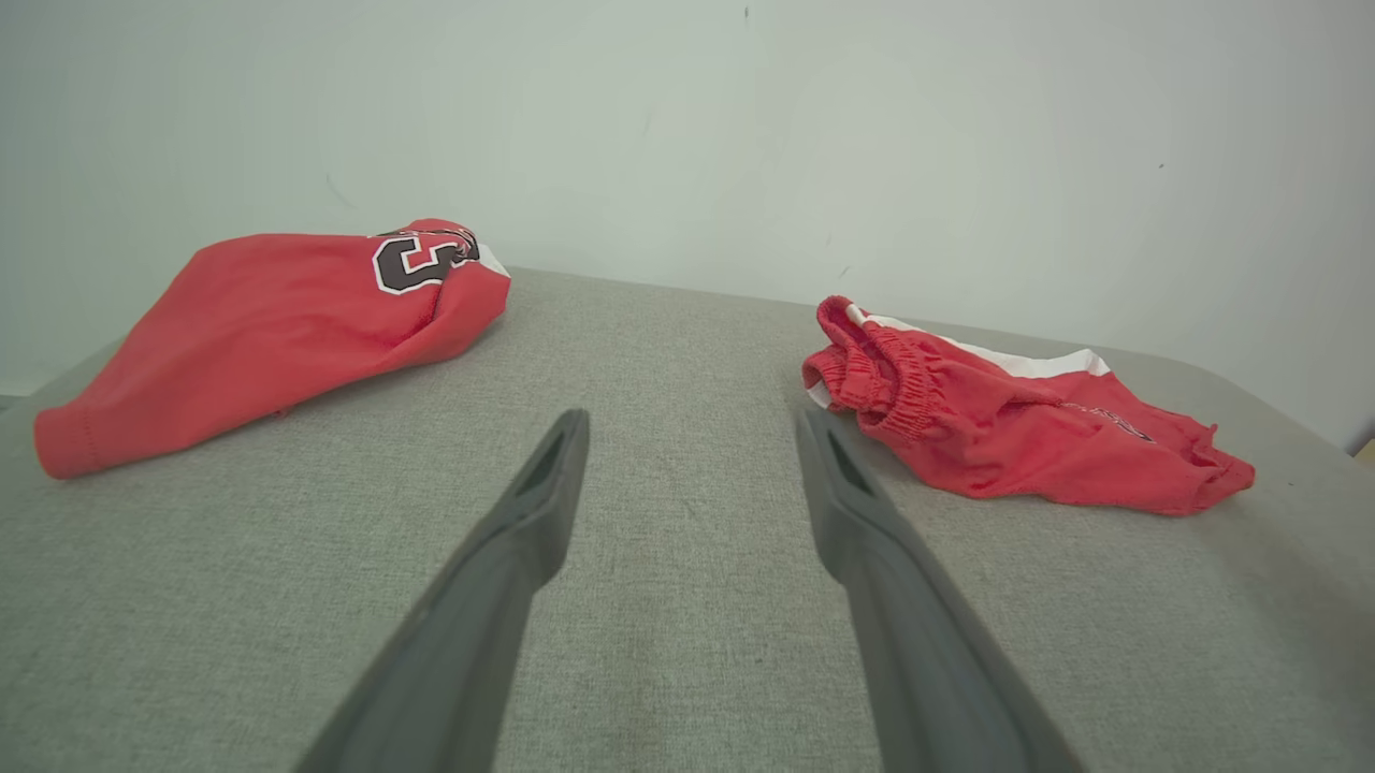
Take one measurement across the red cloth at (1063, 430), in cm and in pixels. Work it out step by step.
Physical size: about 28.1 cm
Edge pixels: (802, 374), (1254, 471)
Apparent size = sqrt((1254 - 802)^2 + (471 - 374)^2) = 462 px
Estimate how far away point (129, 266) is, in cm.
52.8
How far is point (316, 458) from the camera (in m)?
0.227
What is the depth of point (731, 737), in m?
0.171
